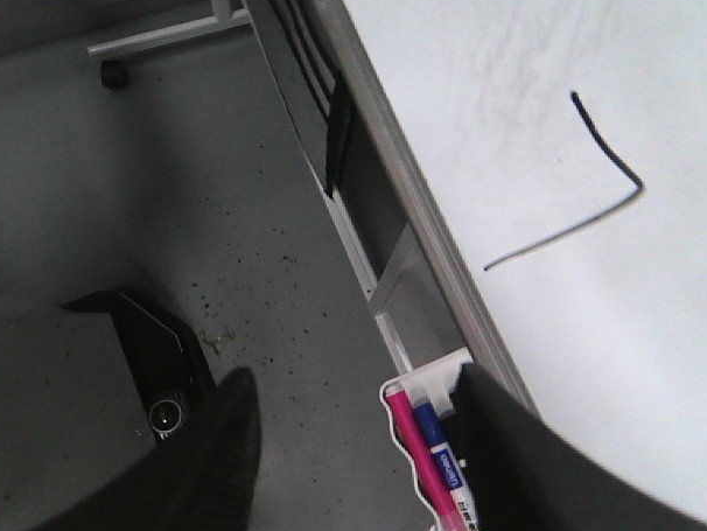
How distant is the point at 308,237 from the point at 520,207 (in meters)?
0.91

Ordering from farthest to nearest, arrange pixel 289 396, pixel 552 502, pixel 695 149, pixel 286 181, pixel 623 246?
pixel 286 181 > pixel 289 396 > pixel 623 246 > pixel 695 149 > pixel 552 502

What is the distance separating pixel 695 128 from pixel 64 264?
113.5 cm

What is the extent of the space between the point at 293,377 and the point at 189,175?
1.546ft

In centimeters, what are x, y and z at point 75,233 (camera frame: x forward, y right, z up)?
(114.3, -54.8, 6.3)

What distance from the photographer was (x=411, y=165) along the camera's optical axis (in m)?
0.32

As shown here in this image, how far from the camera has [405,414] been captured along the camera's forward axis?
1.427ft

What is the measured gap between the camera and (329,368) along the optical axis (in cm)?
110.5

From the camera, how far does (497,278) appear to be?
11.58 inches

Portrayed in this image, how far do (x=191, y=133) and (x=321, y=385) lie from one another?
1.958 feet

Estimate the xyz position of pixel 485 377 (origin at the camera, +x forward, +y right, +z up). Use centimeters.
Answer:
(10.4, 2.4, -2.0)

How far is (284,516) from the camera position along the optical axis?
3.374ft

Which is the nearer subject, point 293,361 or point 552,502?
point 552,502

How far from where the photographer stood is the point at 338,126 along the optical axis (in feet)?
1.89

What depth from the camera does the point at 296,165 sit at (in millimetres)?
1218

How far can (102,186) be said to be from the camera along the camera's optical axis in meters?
1.17

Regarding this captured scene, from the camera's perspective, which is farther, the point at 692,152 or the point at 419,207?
the point at 419,207

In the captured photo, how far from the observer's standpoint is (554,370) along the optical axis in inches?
10.97

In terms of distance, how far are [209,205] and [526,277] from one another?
0.98m

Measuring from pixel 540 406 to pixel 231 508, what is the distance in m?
0.22

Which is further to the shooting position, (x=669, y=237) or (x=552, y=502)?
(x=669, y=237)

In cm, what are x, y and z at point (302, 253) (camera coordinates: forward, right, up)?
(116.7, -10.4, 2.4)

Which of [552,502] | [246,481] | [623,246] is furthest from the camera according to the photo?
[623,246]
